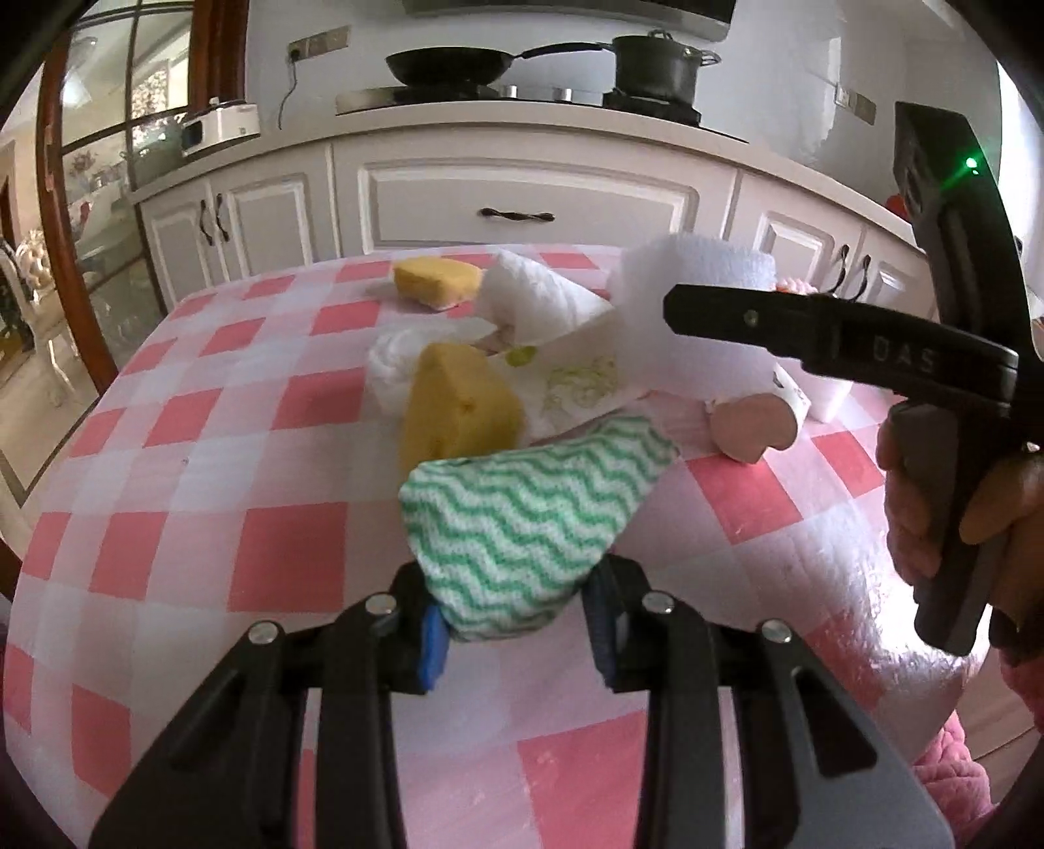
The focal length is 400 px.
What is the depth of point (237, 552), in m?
0.147
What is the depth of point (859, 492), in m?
0.194
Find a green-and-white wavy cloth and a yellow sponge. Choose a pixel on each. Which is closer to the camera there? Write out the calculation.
Green-and-white wavy cloth: pixel (506, 531), depth ≈ 9.4 cm
Yellow sponge: pixel (462, 411), depth ≈ 13.3 cm
Depths: 9.4 < 13.3
Closer: green-and-white wavy cloth
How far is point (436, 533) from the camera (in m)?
0.091
